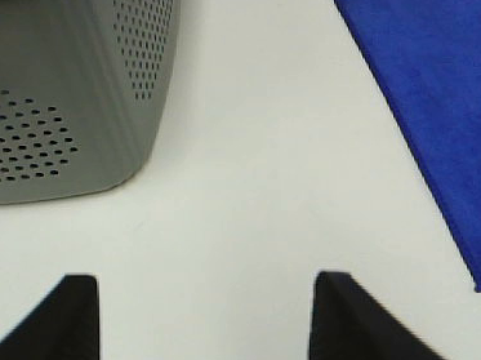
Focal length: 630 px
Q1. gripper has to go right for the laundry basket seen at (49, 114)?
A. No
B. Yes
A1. A

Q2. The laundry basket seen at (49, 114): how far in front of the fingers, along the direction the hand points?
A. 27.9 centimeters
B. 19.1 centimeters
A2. A

